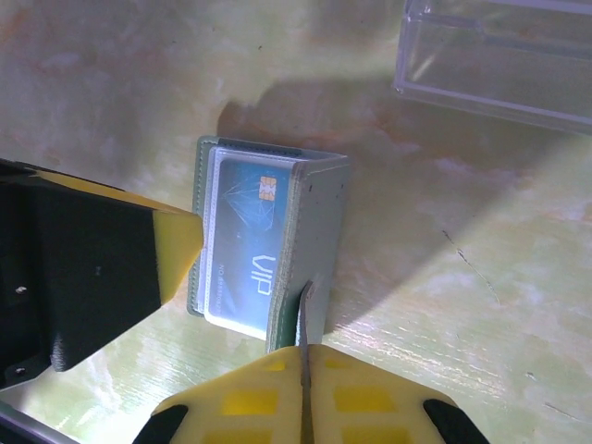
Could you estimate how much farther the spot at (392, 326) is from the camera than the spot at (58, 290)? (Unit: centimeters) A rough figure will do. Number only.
8

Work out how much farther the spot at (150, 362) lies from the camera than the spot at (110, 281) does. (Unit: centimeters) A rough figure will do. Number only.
12

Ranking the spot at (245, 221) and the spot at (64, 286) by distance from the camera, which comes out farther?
spot at (245, 221)

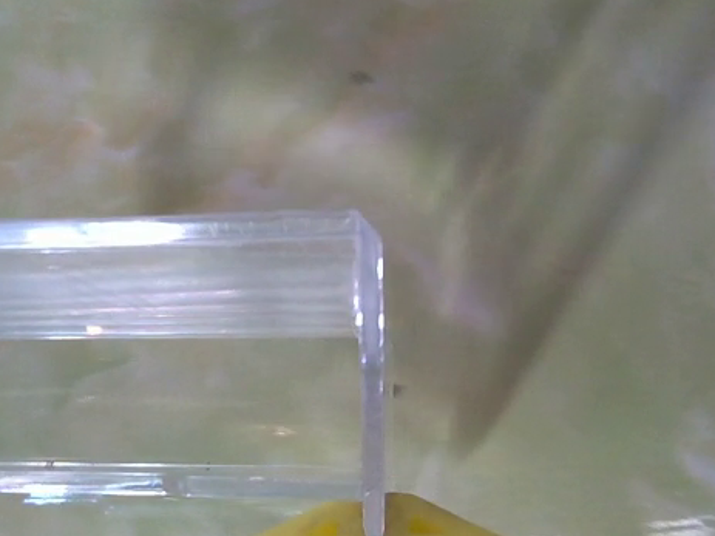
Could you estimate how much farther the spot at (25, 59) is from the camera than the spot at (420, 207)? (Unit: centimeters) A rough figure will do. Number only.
2

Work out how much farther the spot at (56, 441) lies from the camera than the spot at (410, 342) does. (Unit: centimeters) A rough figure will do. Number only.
2

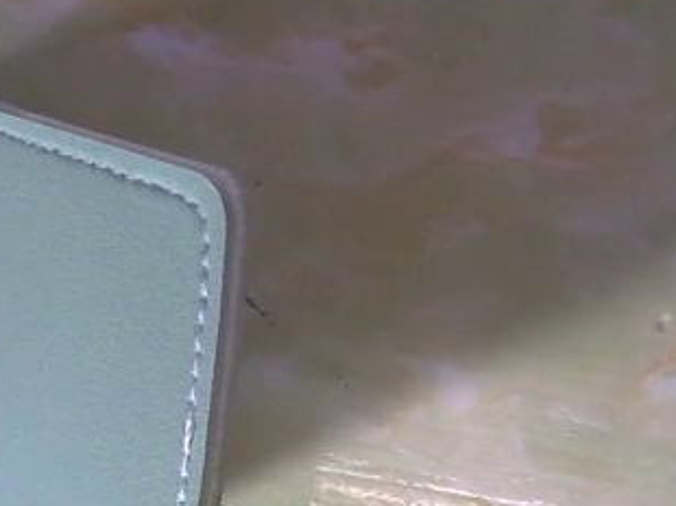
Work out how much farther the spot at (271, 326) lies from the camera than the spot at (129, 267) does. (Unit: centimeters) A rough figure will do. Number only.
2

